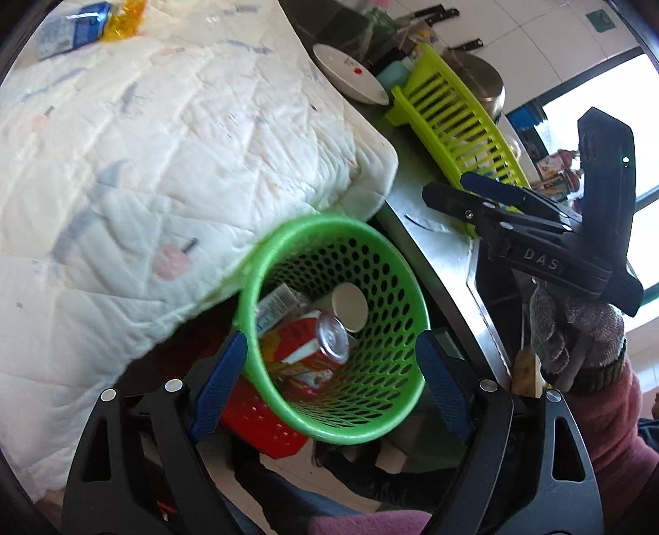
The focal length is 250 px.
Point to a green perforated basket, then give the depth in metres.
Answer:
[391, 288], 0.382 metres

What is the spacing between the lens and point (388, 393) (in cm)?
31.7

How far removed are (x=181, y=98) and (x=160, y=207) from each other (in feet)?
0.423

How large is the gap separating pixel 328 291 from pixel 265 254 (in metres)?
0.237

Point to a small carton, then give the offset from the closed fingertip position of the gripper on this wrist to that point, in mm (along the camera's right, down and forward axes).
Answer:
(274,307), offset (-88, 29, 254)

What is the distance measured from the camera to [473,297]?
42.1 cm

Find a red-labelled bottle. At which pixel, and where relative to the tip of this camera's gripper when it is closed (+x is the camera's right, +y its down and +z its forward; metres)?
[313,350], offset (-0.020, 0.058, 0.139)

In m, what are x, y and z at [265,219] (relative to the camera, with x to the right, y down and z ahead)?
(-0.056, -0.039, 0.206)

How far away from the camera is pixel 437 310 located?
0.404m

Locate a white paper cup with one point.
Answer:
(349, 303)

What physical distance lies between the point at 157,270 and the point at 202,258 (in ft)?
0.114

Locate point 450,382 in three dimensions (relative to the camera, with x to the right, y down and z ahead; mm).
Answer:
(44, 43, 80)

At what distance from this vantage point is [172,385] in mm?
70

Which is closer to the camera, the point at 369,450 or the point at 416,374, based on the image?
the point at 416,374

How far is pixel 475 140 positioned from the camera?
38.2 cm

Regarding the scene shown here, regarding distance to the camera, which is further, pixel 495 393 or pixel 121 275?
pixel 121 275

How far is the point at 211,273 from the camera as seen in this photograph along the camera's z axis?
0.178 m

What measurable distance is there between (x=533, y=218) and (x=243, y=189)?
20.9 centimetres

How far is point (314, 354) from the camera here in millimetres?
271

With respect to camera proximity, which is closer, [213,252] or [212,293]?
[213,252]

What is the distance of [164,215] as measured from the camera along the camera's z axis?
0.146 m

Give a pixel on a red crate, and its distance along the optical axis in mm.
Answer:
[255, 420], 387 mm
